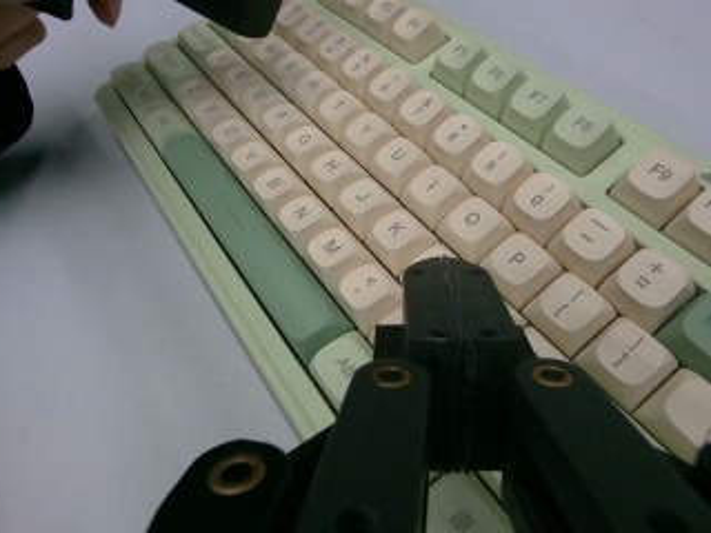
Q: The keyboard seen at x=356, y=145 remains still. In the picture, must the space bar travel down or up to get to it?
A: Up.
Q: Can you confirm whether the space bar is wider than 3 cm?
A: No.
